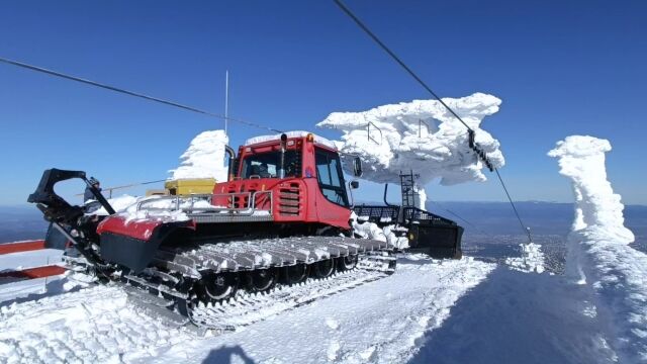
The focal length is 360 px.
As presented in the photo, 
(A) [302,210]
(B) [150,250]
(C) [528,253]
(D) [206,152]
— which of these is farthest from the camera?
(D) [206,152]

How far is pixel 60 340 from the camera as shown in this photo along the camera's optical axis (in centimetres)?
388

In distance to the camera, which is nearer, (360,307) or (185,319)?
(185,319)

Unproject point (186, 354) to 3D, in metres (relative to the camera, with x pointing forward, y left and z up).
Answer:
(3.78, 1.42, -1.79)

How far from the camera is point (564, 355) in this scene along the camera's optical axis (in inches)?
135

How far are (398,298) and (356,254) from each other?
1262mm

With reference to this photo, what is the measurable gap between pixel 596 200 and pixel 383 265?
13.1m

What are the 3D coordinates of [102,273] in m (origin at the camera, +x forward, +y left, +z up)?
(5.65, 3.42, -1.42)

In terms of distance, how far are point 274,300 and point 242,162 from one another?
11.6 ft

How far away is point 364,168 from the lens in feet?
89.8

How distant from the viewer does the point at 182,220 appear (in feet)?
14.2

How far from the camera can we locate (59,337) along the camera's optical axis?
3932 mm

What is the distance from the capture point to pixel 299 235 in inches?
289

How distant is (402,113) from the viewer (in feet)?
83.0

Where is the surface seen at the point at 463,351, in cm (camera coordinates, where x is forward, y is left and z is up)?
(362, -139, -168)

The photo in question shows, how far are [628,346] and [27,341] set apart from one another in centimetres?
546

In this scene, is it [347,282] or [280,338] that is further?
[347,282]

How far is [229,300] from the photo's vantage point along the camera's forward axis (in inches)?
206

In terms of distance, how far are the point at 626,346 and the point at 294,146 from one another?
5687 mm

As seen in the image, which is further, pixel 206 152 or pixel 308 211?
pixel 206 152

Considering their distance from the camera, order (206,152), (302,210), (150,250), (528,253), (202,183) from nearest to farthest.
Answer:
(150,250)
(302,210)
(202,183)
(528,253)
(206,152)

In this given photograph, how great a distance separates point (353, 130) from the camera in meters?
28.4

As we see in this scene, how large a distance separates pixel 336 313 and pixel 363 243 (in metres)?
2.28
